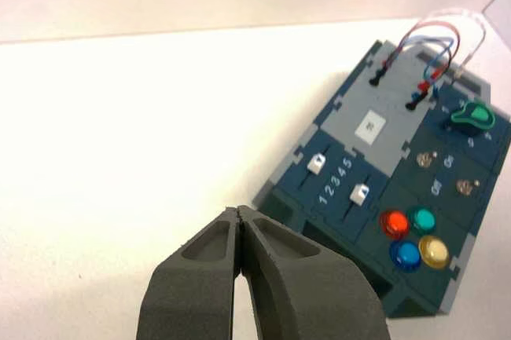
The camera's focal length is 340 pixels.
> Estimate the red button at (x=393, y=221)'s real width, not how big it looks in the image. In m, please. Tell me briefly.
For the red button at (x=393, y=221), the width is 0.028 metres.
